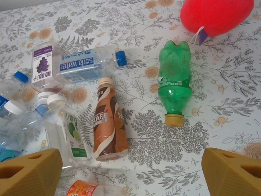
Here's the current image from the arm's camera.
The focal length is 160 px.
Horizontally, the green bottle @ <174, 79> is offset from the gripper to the right.
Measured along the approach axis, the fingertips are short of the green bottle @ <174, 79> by 19.0 centimetres.
